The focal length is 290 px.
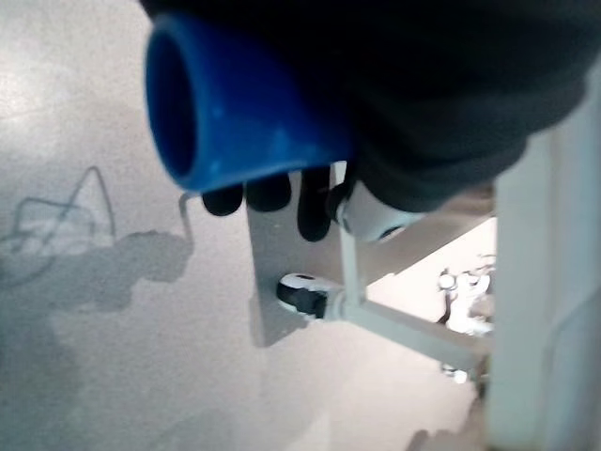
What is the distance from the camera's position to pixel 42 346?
38.6 cm

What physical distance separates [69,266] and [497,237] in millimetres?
503

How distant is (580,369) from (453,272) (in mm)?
1006

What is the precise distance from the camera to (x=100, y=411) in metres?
0.429

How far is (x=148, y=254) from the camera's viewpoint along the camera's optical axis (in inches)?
18.19

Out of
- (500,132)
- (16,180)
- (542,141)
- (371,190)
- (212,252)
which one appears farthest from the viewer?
(212,252)

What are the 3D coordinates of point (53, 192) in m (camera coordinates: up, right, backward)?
(0.063, -0.335, -0.393)

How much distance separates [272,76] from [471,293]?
129.0 cm

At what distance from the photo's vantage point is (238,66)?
0.063 meters

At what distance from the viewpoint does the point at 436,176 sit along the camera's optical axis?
0.224 ft

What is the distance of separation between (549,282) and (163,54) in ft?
0.841

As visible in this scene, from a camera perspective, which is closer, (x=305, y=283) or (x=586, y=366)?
(x=586, y=366)

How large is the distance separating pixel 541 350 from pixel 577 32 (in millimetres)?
247

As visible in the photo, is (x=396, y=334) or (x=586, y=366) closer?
(x=586, y=366)

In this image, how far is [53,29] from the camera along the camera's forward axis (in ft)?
1.270

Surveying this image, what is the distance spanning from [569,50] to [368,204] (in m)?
0.052

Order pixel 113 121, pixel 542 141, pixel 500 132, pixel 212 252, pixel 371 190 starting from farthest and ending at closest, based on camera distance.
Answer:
pixel 212 252
pixel 113 121
pixel 542 141
pixel 371 190
pixel 500 132

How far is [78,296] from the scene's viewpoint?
0.410m

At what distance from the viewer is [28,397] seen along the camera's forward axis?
1.234 feet

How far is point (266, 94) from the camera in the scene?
66 millimetres

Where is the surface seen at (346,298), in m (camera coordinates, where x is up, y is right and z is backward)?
(-0.103, 0.074, -0.517)

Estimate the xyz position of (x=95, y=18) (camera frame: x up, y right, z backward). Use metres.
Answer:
(0.312, -0.295, -0.414)

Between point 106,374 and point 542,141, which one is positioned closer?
point 542,141
